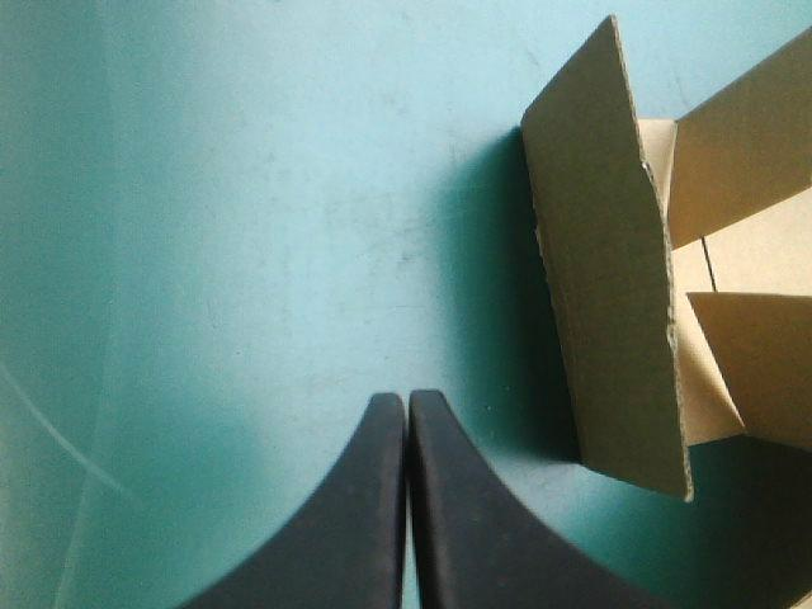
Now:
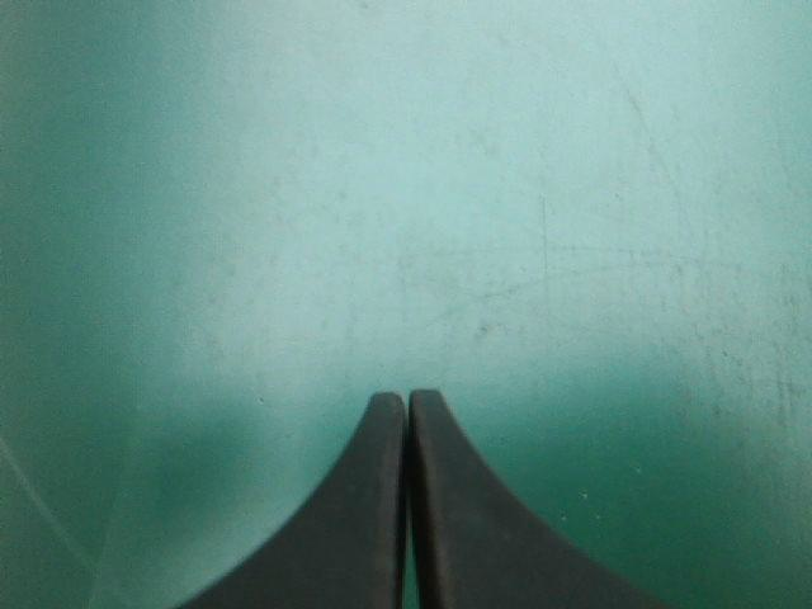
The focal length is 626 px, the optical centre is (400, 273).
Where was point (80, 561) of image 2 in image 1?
[73, 457]
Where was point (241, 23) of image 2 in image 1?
[172, 24]
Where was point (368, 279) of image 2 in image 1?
[299, 224]
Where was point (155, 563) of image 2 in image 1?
[135, 457]
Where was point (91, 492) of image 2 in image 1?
[79, 404]
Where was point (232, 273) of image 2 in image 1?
[181, 226]
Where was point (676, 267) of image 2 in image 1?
hidden
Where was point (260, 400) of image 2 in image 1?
[213, 326]
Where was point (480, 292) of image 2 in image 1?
[400, 228]
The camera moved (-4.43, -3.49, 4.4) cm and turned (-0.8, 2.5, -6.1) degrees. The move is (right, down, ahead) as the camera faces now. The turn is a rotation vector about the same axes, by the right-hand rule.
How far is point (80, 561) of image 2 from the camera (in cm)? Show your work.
Same point in image 1: (73, 457)
Lens distortion: small
With the camera's turn undone = (73, 457) rotated by (0.8, -2.5, 6.1) degrees = (21, 414)
Shift in y = 414 − 561 = -147 px
Pixels from centre = 414 − 273 = 141 px
Depth = (focal length × move down − pixels from centre × move ahead) / shift = (626 × (-3.49) − 141 × 4.4) / (-147) = (-2184.74 − 620.4) / (-147) = -2805.14 / (-147) = 19.1 cm
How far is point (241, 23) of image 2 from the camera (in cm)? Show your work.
Same point in image 1: (172, 24)
Lens distortion: small
With the camera's turn undone = (172, 24) rotated by (0.8, -2.5, 6.1) degrees = (168, -15)
Shift in x = 168 − 241 = -73 px
Pixels from centre = 168 − 400 = -232 px
Depth = (focal length × move right − pixels from centre × move ahead) / shift = (626 × (-4.43) − (-232) × 4.4) / (-73) = (-2773.18 − (-1020.8)) / (-73) = -1752.38 / (-73) = 24.0 cm
